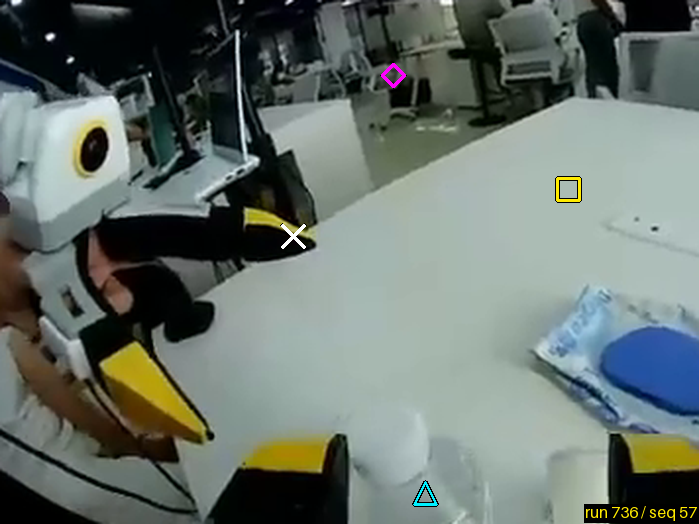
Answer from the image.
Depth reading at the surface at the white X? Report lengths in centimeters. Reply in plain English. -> The surface at the white X appears at a camera distance of 26.5cm.
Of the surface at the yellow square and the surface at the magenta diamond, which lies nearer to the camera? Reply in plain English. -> Of the surface at the yellow square and the surface at the magenta diamond, the one in front from the camera's view is the surface at the yellow square.
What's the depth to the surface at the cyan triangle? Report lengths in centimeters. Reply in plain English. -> The camera sees the surface at the cyan triangle at a depth of 13.7cm.
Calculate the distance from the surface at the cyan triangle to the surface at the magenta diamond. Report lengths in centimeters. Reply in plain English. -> Straight-line distance, the surface at the cyan triangle to the surface at the magenta diamond: 491.6cm.
